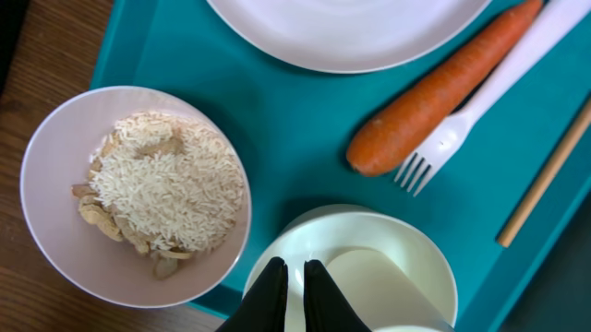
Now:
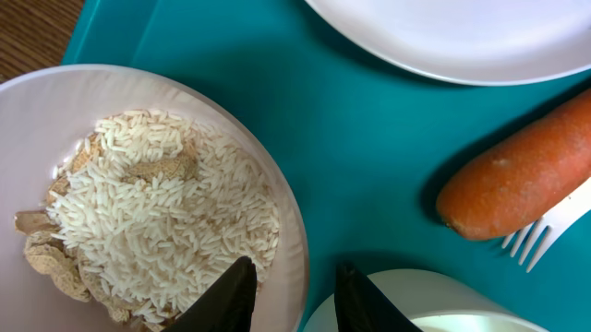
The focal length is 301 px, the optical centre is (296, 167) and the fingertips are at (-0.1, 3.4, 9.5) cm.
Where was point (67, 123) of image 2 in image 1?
[96, 125]
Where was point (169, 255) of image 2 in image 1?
[170, 203]
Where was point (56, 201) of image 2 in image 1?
[95, 176]
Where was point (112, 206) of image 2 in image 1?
[131, 175]
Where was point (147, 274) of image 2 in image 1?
[157, 215]
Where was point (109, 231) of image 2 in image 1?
[130, 191]
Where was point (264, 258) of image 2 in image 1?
[235, 203]
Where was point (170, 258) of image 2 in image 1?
[171, 205]
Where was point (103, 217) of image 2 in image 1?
[126, 182]
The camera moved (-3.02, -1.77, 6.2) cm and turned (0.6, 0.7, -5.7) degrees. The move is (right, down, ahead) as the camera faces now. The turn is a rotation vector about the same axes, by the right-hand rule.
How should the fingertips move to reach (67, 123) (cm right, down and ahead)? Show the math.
Same point in image 1: (96, 125)
Lens distortion: small
Corrected for the turn = (96, 125) rotated by (-0.6, -0.7, 5.7) degrees = (96, 108)
Shift in x = 96 - 67 = 29 px
Pixels from centre = 96 - 296 = -200 px
Depth = (focal length × move right - pixels from centre × move ahead) / shift = (301 × (-3.02) - (-200) × 6.2) / 29 = (-909.02 - (-1240)) / 29 = 330.98 / 29 = 11.4 cm
Right of the camera = (x - centre x) × depth / focal length = (67 - 296) × 11.4 / 301 = -8.7 cm
Down from the camera = (y - centre y) × depth / focal length = (123 - 167) × 11.4 / 301 = -1.7 cm
From the fingertips = (right, down, depth) - fingertips = (-8.7, -1.7, 11.4) - (-0.1, 3.4, 9.5) = (-8.6, -5.1, 1.9) cm
Would the fingertips close on that exact spot? no
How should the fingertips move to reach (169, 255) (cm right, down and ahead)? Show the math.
Same point in image 1: (170, 203)
Lens distortion: small
Corrected for the turn = (170, 203) rotated by (-0.6, -0.7, 5.7) degrees = (162, 193)
Shift in y = 193 - 255 = -62 px
Pixels from centre = 193 - 167 = 26 px
Depth = (focal length × move down - pixels from centre × move ahead) / shift = (301 × (-1.77) - 26 × 6.2) / (-62) = (-532.77 - 161.2) / (-62) = -693.97 / (-62) = 11.2 cm
Right of the camera = (x - centre x) × depth / focal length = (169 - 296) × 11.2 / 301 = -4.7 cm
Down from the camera = (y - centre y) × depth / focal length = (255 - 167) × 11.2 / 301 = 3.3 cm
From the fingertips = (right, down, depth) - fingertips = (-4.7, 3.3, 11.2) - (-0.1, 3.4, 9.5) = (-4.6, -0.1, 1.7) cm
Would the fingertips close on that exact spot? no
